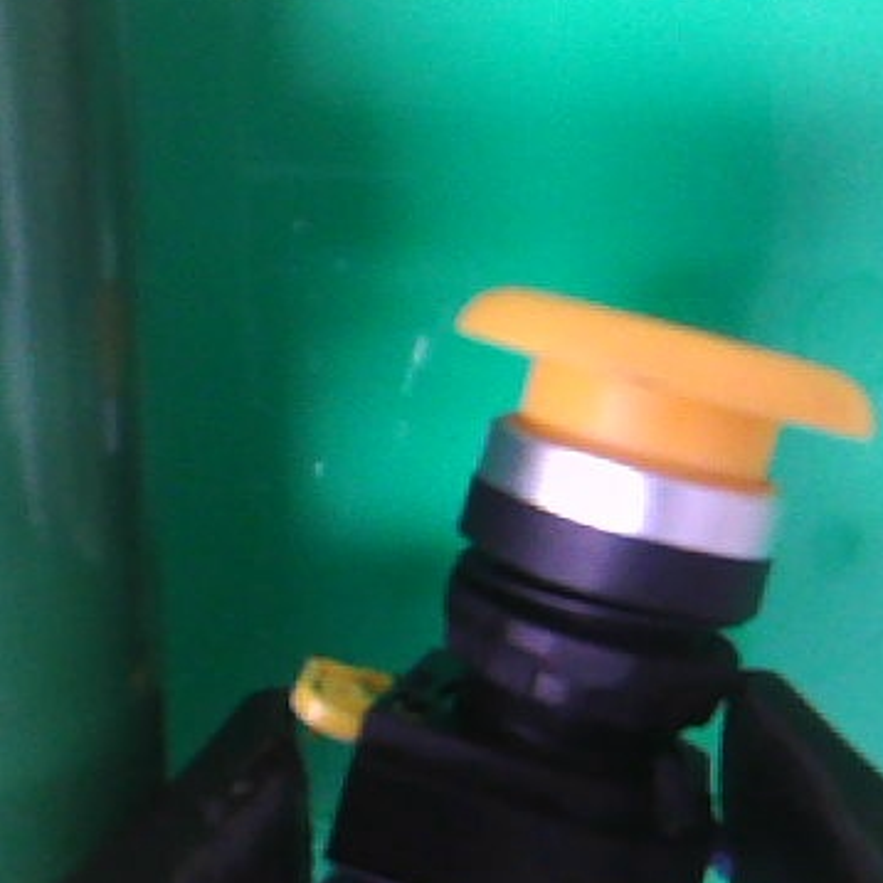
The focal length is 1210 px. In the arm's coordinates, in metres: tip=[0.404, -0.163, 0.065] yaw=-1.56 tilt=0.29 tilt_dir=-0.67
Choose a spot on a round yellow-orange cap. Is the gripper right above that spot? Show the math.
Round yellow-orange cap: pixel (677, 400)
Spot straight below the gripper: (533, 780)
Gap right in the picture ≈ 0.009 m
Gap up in the picture ≈ 0.038 m
Picture right, in the arm's axes = (cos(yaw), sin(yaw)) = (cos(-1.56), sin(-1.56)) = (0.011, -1.000)
Picture up, in the arm's axes = (-sin(yaw), cos(yaw)) = (1.000, 0.011)
Move = gap right × picture right + gap up × picture up = 0.009 × (0.011, -1.000) + 0.038 × (1.000, 0.011) = (0.038, -0.009) m
Goal = tip + move = (0.404, -0.163) + (0.038, -0.009) = (0.442, -0.172) m
Length of the move = √(0.038² + (-0.009)²) = 0.039 m
Lined up (within 0.02 m)? 0.039 ≥ 0.02, so no
